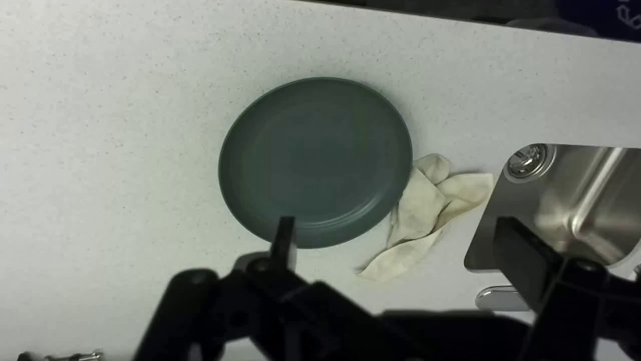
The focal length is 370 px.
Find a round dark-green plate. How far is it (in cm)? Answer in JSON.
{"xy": [315, 162], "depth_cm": 49.8}
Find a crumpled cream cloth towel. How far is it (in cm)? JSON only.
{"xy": [420, 211], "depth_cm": 51.5}
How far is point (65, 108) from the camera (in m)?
0.415
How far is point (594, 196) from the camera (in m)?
0.803
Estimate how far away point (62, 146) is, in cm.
43.7
